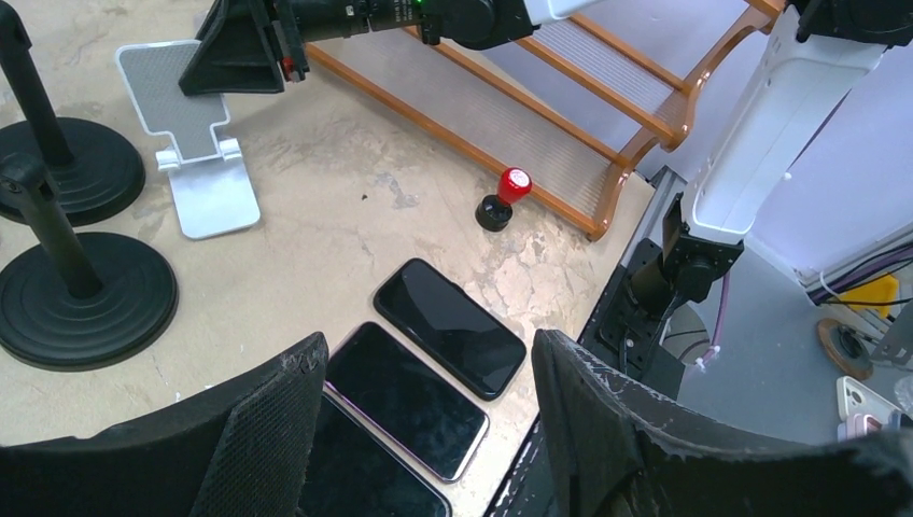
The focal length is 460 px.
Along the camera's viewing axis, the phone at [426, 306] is 45.4 centimetres out.
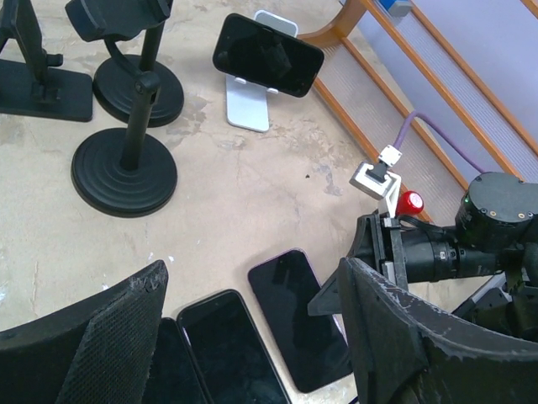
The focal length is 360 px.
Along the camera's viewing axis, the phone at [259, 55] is 49.0 centimetres out.
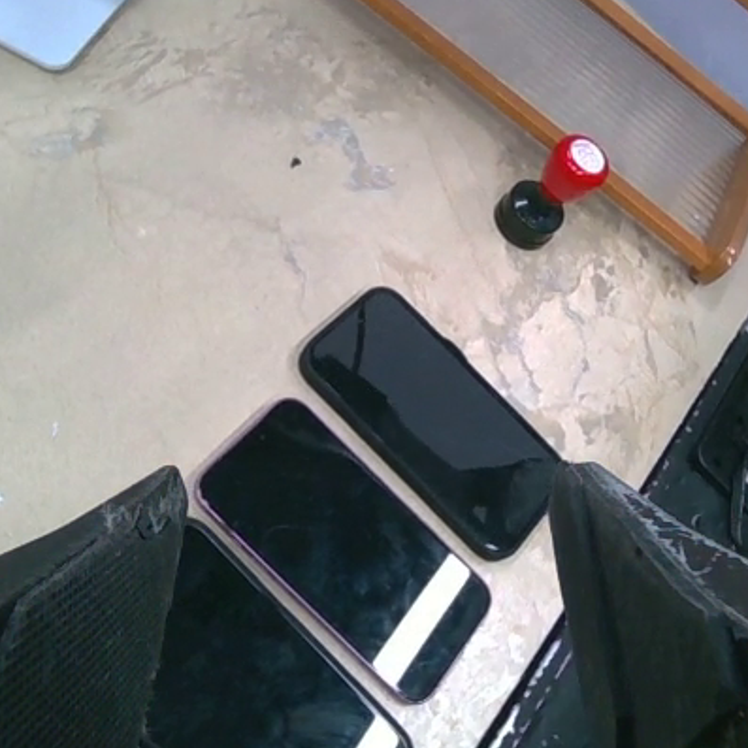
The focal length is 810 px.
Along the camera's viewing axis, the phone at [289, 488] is 38.0 centimetres out.
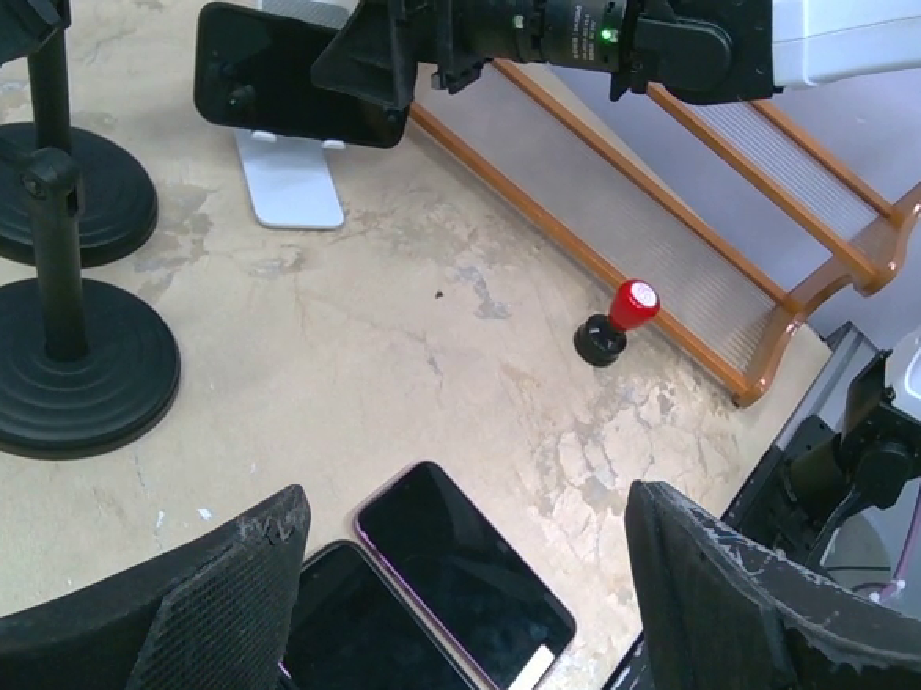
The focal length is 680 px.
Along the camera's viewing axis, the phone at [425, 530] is 41.0 centimetres out.
